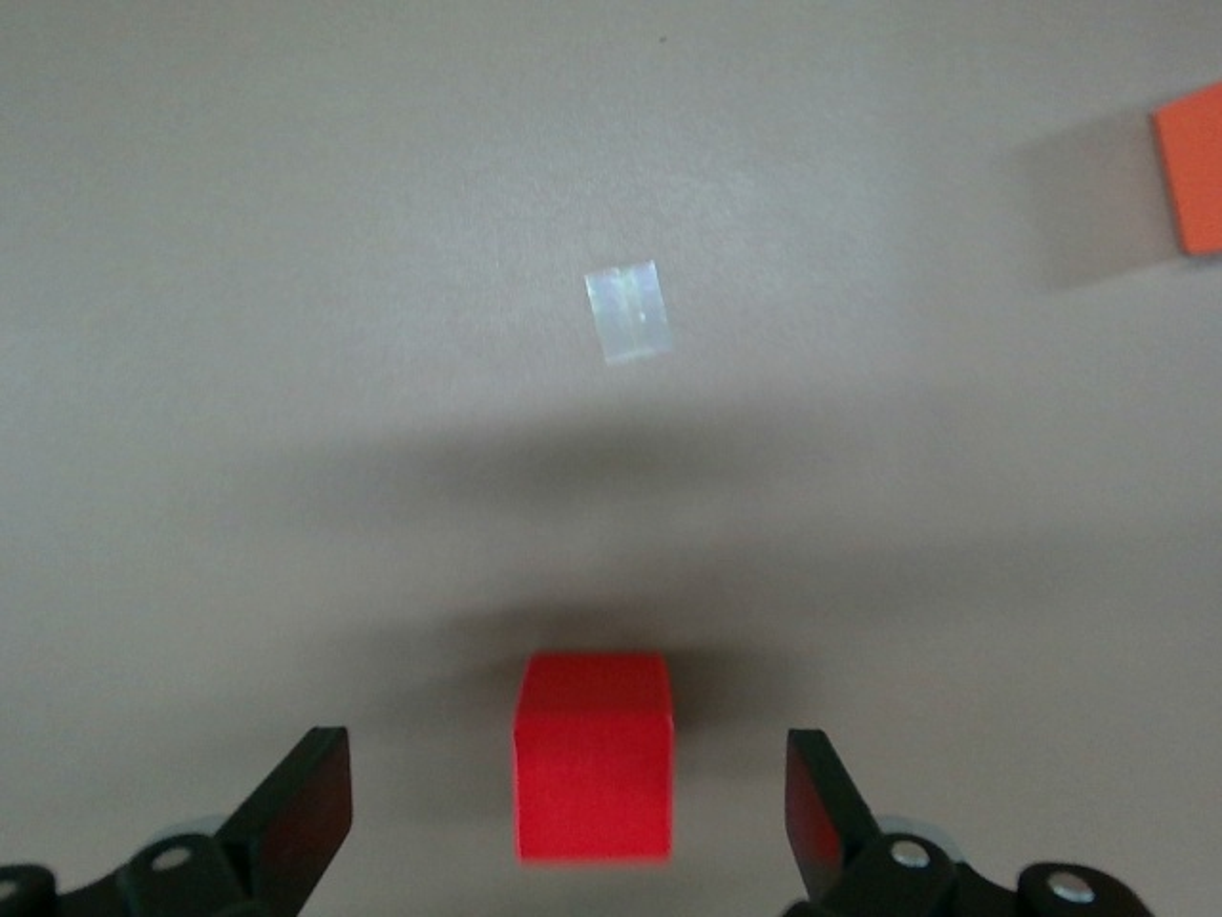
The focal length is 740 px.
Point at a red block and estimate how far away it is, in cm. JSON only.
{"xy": [594, 780], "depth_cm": 22.2}
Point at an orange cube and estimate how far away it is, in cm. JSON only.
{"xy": [1192, 170], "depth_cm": 23.5}
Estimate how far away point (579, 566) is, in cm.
26.3
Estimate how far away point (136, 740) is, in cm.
26.9
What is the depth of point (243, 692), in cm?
26.7
